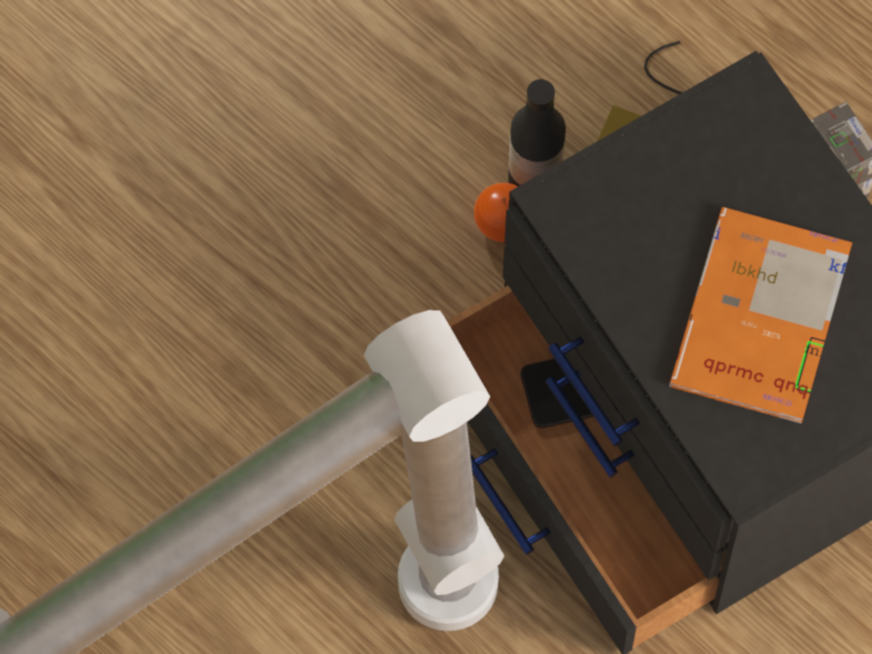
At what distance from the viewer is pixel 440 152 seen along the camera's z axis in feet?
13.543

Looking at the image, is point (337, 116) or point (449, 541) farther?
point (337, 116)

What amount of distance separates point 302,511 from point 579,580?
0.313 meters

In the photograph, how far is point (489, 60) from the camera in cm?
417.0

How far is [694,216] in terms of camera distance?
3.773 m

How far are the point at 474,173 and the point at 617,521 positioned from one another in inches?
17.42

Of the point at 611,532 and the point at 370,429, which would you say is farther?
the point at 611,532

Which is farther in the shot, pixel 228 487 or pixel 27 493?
pixel 27 493

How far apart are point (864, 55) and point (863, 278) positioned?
1.640 ft

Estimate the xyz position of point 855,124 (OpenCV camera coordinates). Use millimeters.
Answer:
(449, -216, 3930)

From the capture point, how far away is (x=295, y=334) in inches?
159.33

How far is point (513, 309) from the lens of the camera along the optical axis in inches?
158.86

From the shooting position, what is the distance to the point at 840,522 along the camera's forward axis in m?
3.894

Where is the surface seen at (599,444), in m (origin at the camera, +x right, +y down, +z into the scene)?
(0.178, 0.128, 3.989)

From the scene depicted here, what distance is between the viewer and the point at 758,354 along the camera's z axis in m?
3.706

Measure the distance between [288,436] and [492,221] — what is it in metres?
0.775

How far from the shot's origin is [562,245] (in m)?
3.761
